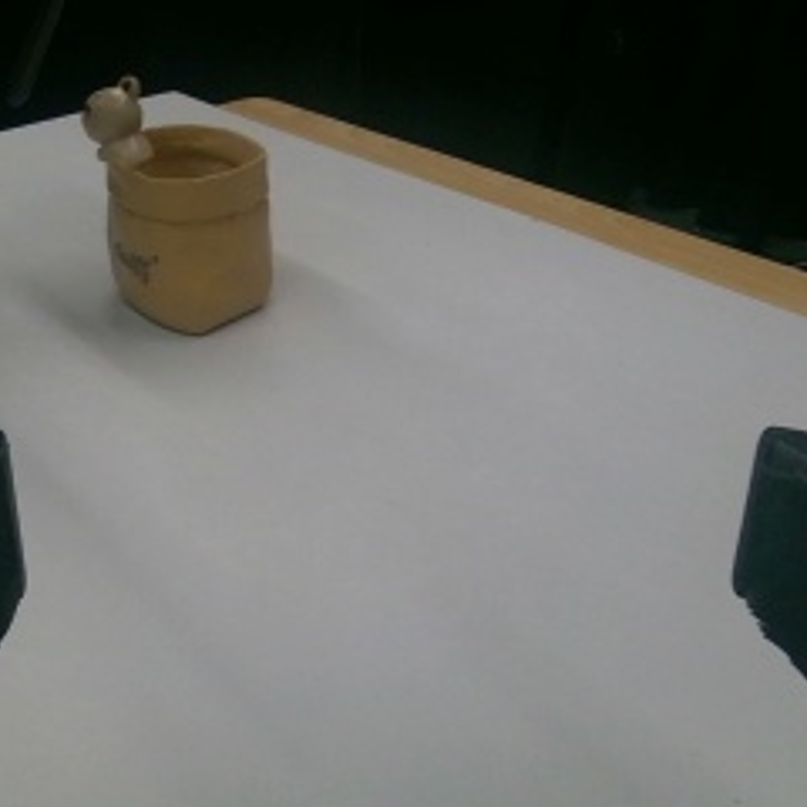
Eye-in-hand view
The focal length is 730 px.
[request] In the real world, how wide is the cup near 186,200? (in inches)
[reply] I'd estimate 2.9 inches.
[request] Depth reading at the cup near 186,200? (in inches)
[reply] Depth: 12.3 inches.
